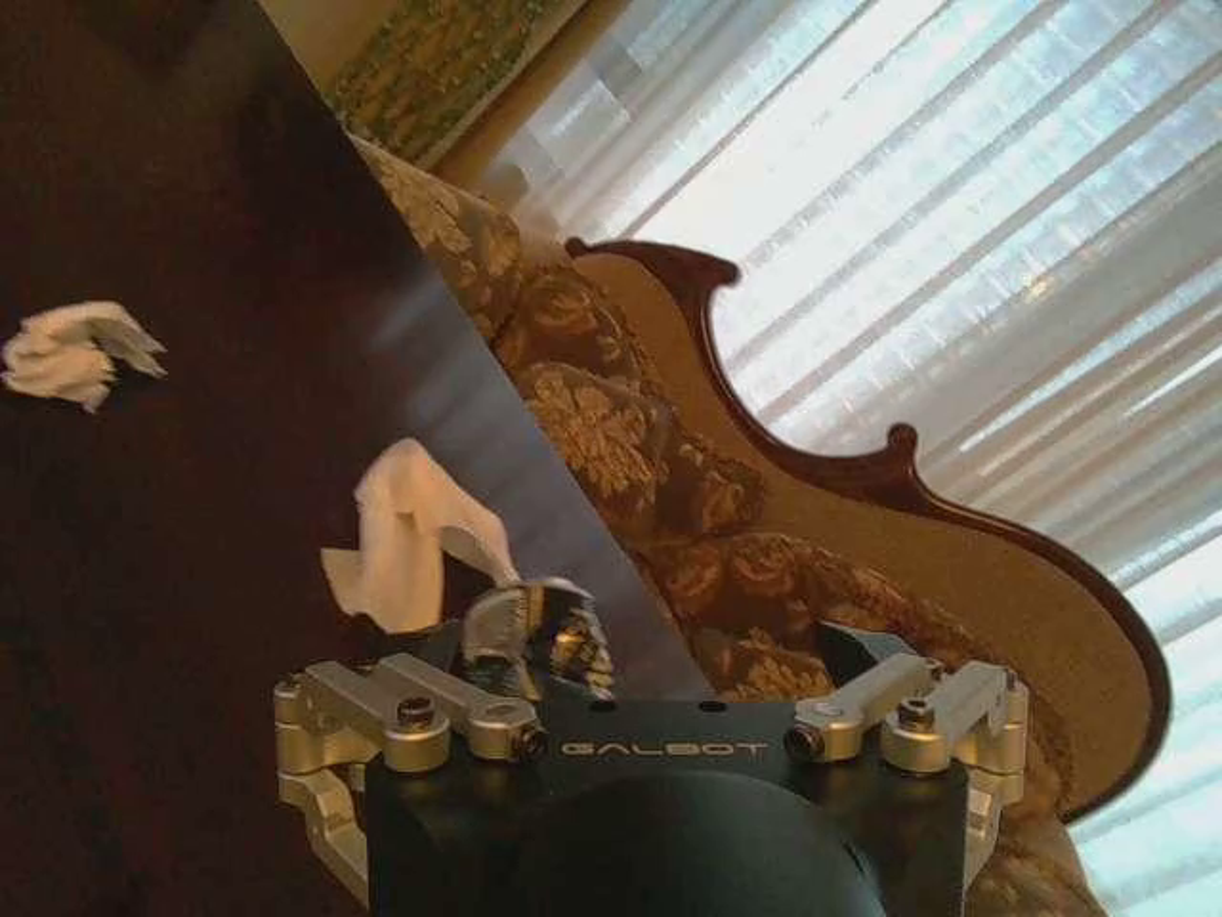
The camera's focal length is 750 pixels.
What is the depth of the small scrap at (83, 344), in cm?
28.6
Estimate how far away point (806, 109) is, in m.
2.249
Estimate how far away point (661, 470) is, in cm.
151.4
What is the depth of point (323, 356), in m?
0.423
